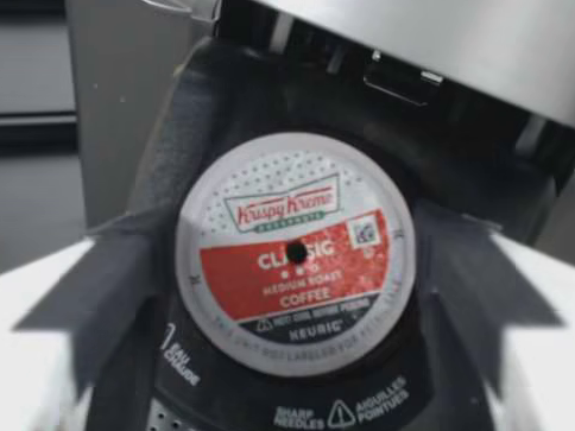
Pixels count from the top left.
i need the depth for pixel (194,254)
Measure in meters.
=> Pixel (194,254) sits about 0.122 meters away.
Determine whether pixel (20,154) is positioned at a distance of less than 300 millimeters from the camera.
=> no
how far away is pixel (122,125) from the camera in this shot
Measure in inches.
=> 10.9 inches from the camera.
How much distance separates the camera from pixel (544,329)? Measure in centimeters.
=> Estimated at 7.1 centimeters.
